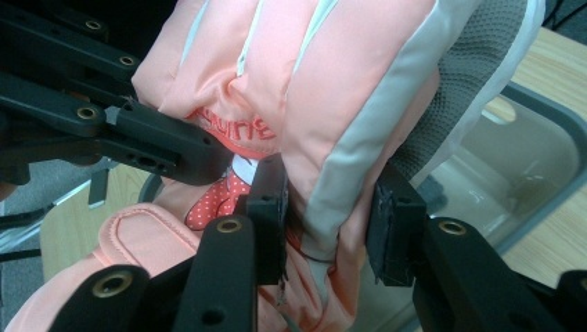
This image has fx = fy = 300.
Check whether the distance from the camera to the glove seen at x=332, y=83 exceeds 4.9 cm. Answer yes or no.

yes

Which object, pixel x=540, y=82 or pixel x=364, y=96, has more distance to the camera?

pixel x=540, y=82

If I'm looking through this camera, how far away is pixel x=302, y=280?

8.9 cm

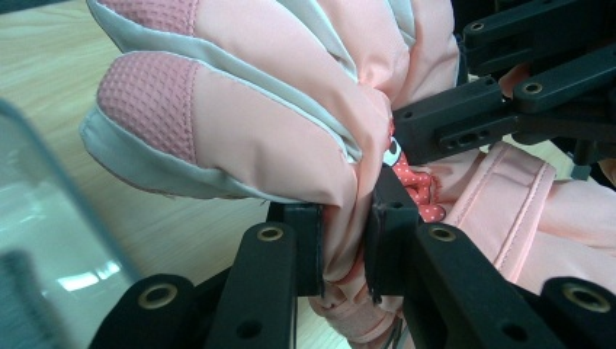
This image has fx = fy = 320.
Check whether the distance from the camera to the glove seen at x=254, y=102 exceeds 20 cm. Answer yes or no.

no

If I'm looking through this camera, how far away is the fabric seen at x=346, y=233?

8.9 cm

